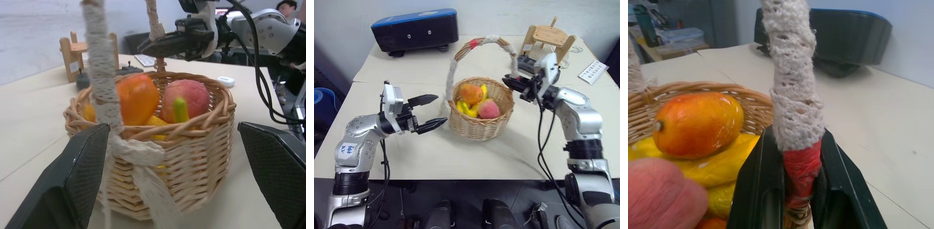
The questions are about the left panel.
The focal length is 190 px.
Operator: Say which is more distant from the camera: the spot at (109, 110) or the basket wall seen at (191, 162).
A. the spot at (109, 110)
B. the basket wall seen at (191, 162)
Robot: B
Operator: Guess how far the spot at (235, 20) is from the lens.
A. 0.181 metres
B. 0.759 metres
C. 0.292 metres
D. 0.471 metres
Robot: C
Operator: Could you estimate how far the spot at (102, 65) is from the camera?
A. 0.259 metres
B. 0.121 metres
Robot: B
